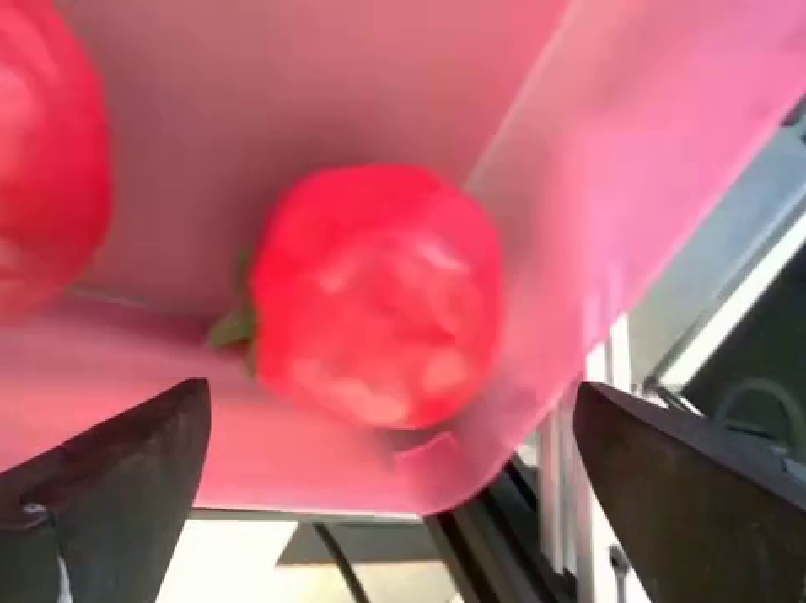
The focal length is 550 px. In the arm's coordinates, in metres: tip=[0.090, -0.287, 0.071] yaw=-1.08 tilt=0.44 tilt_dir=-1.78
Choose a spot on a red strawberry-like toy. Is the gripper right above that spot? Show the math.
Red strawberry-like toy: at (375, 295)
Where the gripper would land: (333, 332)
Offset right in the image ≈ 0.010 m
Offset up in the image ≈ 0.008 m
Image right, in the arm's axes = (cos(yaw), sin(yaw)) = (cos(-1.08), sin(-1.08)) = (0.471, -0.882)
Image up, in the arm's axes = (-sin(yaw), cos(yaw)) = (0.882, 0.471)
Move = offset right × image right + offset up × image up = 0.010 × (0.471, -0.882) + 0.008 × (0.882, 0.471) = (0.012, -0.005) m
New position = tip + move = (0.090, -0.287) + (0.012, -0.005) = (0.102, -0.292) m
Length of the move = √(0.012² + (-0.005)²) = 0.013 m
Lined up (within 0.02 m)? 0.013 < 0.02, so yes
